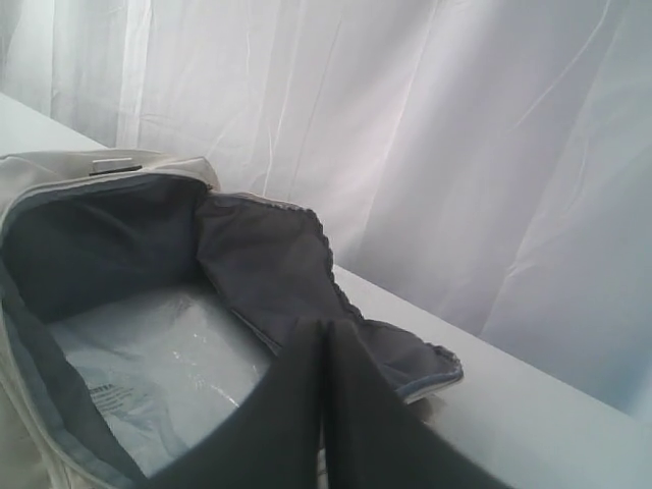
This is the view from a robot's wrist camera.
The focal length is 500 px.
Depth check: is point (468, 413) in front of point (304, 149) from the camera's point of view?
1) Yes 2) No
1) Yes
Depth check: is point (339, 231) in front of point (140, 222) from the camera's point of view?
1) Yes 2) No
2) No
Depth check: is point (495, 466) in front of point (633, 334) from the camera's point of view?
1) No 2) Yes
2) Yes
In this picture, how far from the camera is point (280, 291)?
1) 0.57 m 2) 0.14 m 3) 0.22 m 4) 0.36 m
1) 0.57 m
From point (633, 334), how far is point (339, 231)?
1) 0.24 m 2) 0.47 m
2) 0.47 m
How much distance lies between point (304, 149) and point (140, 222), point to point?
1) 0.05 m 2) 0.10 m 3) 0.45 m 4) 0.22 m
3) 0.45 m
